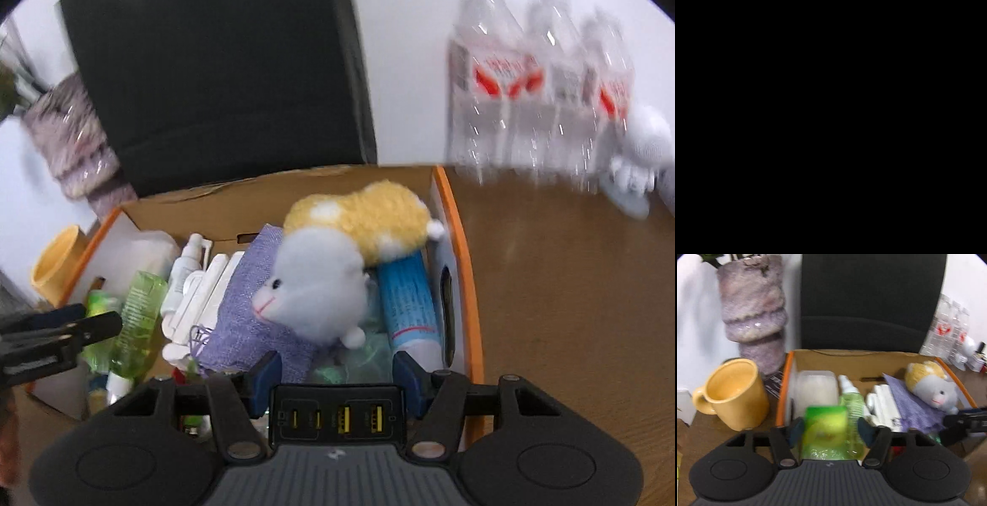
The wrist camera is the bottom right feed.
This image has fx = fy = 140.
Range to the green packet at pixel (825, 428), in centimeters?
15.7 centimeters.
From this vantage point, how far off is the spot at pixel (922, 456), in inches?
2.2 inches.
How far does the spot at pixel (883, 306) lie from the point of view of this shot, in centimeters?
20.5 centimeters.
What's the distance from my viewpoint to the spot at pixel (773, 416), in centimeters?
22.1 centimeters.
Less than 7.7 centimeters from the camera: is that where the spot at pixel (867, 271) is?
No.
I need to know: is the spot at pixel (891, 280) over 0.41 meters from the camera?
No.
